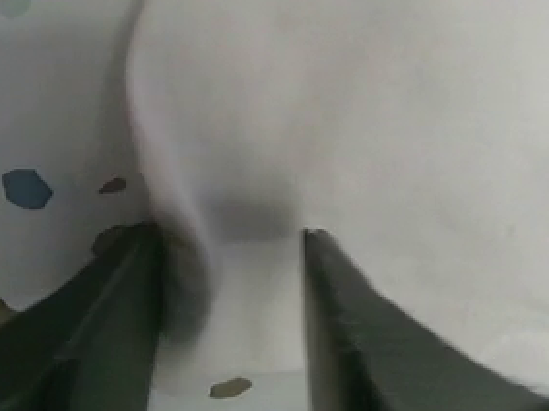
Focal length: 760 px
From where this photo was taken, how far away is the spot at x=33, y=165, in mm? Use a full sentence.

In this image, the depth of the spot at x=33, y=165 is roughly 136 mm.

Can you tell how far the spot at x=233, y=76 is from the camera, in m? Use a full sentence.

The camera is separated from the spot at x=233, y=76 by 0.140 m.

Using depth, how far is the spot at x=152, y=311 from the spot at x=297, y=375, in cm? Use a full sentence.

The spot at x=152, y=311 and the spot at x=297, y=375 sit about 2.7 cm from each other.

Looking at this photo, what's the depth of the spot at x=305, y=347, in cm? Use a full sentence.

Relative to the camera, the spot at x=305, y=347 sits at a depth of 8.8 cm.

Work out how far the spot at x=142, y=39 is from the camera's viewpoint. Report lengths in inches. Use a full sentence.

The estimated depth of the spot at x=142, y=39 from the camera is 5.1 in.

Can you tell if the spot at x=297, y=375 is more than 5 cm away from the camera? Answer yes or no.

Yes

